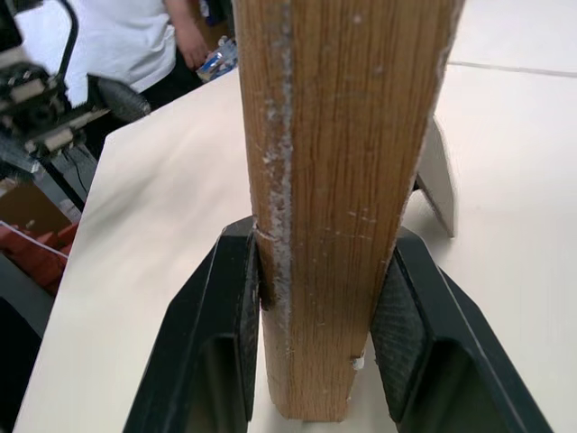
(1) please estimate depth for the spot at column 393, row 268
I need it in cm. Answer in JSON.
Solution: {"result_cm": 7.0}
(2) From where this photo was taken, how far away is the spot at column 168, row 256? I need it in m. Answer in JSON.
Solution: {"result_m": 0.246}
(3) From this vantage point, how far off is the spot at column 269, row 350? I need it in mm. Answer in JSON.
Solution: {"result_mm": 98}
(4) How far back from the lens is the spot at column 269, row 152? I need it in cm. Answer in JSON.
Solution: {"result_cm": 5.9}
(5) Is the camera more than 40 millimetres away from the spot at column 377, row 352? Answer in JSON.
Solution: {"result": true}
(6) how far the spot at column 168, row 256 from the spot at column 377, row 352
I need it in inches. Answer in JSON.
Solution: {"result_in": 7.7}
